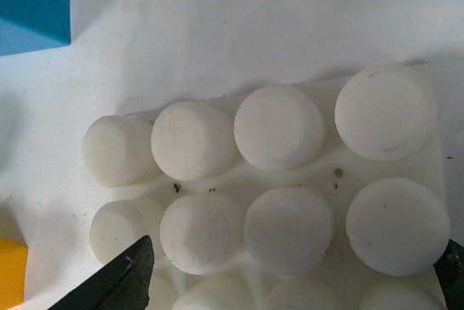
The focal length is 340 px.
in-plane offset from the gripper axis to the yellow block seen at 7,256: left: 13.4 cm, down: 5.1 cm
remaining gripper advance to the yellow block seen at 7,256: 4.7 cm
